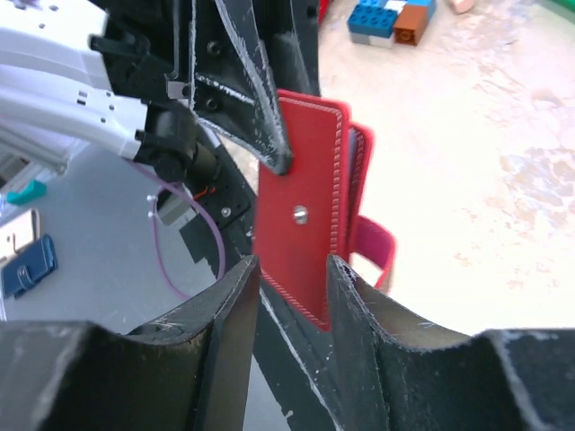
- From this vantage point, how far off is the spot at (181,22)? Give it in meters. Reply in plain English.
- I'd say 0.191 meters.
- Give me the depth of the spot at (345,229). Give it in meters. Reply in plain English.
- 0.148 meters or so.
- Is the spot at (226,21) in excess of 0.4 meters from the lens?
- no
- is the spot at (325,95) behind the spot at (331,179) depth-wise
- yes
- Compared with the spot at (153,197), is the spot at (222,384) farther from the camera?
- no
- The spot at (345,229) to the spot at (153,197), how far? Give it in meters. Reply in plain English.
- 0.498 meters or so.
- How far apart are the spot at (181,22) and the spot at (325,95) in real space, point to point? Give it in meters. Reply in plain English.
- Best guess: 0.354 meters.
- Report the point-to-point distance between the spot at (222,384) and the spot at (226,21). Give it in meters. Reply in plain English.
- Around 0.156 meters.
